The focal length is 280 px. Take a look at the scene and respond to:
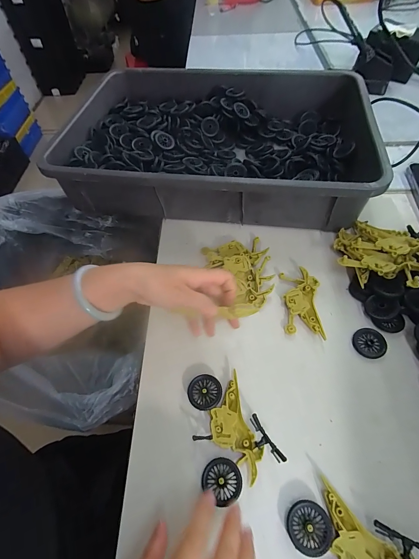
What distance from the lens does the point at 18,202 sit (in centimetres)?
65.9

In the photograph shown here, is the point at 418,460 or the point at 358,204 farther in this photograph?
the point at 358,204

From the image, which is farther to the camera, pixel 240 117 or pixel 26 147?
pixel 26 147

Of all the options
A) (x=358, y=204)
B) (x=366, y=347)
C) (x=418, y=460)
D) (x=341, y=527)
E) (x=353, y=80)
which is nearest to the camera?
(x=341, y=527)

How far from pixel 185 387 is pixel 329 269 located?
0.263m

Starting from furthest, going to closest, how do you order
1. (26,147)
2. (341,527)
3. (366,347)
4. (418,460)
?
(26,147) > (366,347) > (418,460) > (341,527)

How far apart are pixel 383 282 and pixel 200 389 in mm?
272

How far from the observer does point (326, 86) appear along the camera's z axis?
0.551 m

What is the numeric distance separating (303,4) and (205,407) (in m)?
1.529

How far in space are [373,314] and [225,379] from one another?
20.4 cm

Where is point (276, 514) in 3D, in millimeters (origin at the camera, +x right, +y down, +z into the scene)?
(63, 222, 267)

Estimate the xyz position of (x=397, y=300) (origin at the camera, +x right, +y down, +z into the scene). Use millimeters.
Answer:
(231, 26, 349)

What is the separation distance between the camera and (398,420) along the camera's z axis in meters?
0.300

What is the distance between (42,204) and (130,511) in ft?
2.135

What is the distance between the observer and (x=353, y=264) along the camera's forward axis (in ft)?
1.231

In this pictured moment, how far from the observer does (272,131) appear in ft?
1.879

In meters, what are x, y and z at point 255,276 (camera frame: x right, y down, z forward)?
(0.065, -0.004, 0.398)

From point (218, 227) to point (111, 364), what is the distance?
28.4 centimetres

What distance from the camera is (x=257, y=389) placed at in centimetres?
32.6

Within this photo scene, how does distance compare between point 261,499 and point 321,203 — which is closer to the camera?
point 261,499

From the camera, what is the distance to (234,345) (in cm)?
35.5

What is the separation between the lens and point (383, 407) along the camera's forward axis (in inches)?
12.15

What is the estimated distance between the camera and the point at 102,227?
71.8cm
